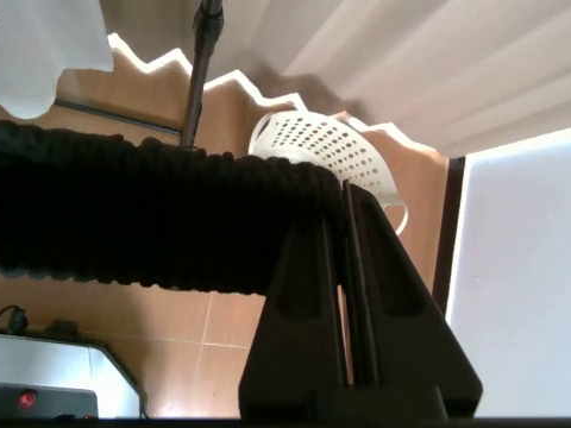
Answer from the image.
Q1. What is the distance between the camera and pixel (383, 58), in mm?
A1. 906 mm.

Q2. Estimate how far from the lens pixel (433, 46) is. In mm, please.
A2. 811 mm.

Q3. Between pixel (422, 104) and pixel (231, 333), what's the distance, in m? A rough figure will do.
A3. 0.90 m.

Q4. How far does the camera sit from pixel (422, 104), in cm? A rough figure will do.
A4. 111 cm.

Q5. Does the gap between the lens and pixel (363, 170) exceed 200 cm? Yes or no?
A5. No.

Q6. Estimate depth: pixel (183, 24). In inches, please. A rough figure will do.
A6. 38 in.

